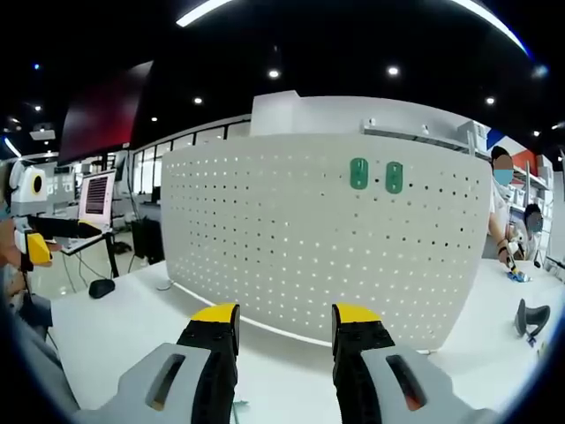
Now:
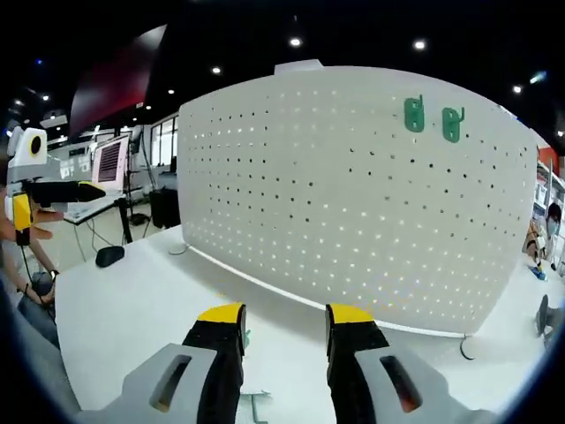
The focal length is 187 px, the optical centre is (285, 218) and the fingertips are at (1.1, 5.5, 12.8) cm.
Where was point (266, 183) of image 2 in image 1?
[241, 221]
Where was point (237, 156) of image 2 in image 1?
[214, 196]
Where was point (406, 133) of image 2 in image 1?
[351, 191]
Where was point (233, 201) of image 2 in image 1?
[212, 237]
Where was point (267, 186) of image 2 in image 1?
[242, 224]
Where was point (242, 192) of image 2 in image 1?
[220, 228]
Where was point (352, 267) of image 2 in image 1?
[327, 293]
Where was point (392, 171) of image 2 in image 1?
[339, 224]
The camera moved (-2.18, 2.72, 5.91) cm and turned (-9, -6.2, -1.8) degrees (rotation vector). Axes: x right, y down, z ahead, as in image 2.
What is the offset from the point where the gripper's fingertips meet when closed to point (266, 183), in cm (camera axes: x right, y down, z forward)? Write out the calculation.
Match in image 1: (241, 221)
Lens distortion: small
With the camera's turn undone = (241, 221) rotated by (9, 6.2, 1.8) degrees = (262, 191)
Disparity in y = 191 - 183 = 8 px, too small to triangulate
Estimated depth: about 28.0 cm
Right of the camera: about -2.9 cm
Down from the camera: about -5.4 cm
Offset = (right, down, depth) - fingertips = (-2.9, -5.4, 28.0) - (1.1, 5.5, 12.8) = (-4.0, -10.9, 15.2) cm
If I closed now, would that point be between the fingertips? no
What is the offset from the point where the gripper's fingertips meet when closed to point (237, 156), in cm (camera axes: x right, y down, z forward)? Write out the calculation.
Match in image 1: (214, 196)
Lens distortion: too large to triangulate
Estimated depth: about 29.4 cm
Right of the camera: about -8.1 cm
Down from the camera: about -10.4 cm
Offset = (right, down, depth) - fingertips = (-8.1, -10.4, 29.4) - (1.1, 5.5, 12.8) = (-9.2, -15.9, 16.6) cm
If I closed now, would that point be between the fingertips? no
